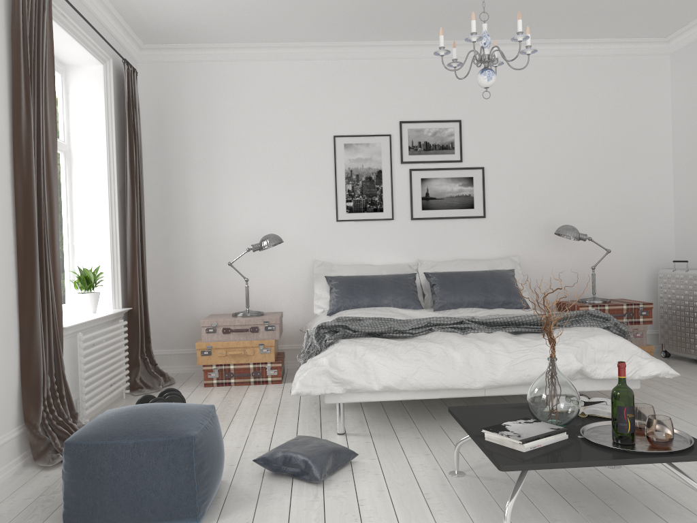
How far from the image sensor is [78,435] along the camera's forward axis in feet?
7.85

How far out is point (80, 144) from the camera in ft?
15.6

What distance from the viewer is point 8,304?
10.2 ft

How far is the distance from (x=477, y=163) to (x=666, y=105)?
1.95m

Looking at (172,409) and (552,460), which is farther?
(172,409)

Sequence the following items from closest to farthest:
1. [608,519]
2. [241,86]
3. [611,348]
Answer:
[608,519]
[611,348]
[241,86]

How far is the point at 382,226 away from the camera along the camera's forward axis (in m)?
5.74

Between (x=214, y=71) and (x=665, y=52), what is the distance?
171 inches

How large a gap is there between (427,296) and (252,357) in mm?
1625

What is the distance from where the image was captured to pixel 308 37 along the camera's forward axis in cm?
546

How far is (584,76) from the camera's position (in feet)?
19.1

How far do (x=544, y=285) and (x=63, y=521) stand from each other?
4.67 metres

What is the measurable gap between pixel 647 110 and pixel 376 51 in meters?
2.70

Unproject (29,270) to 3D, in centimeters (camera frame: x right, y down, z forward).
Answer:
(-169, 5, 320)

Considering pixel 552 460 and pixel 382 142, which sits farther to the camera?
pixel 382 142

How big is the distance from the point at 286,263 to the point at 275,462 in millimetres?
2972

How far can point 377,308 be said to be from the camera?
500 centimetres

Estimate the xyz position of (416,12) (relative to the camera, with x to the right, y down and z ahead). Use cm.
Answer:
(56, -205, 498)

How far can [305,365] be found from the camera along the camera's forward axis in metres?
3.49

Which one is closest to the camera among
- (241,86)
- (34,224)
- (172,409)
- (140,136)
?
(172,409)

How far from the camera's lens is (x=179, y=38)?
17.7 ft

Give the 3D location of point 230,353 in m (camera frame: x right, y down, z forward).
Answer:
(-0.96, 0.75, 4.93)
